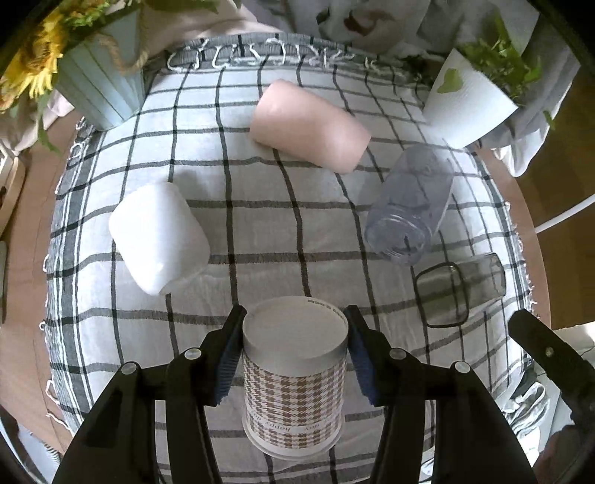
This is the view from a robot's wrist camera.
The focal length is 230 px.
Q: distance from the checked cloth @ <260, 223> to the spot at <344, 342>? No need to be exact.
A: It comes to 5 inches.
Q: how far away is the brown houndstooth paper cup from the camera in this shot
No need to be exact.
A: The brown houndstooth paper cup sits about 3 inches away.
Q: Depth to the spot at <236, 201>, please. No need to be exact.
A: Somewhere near 8 inches.
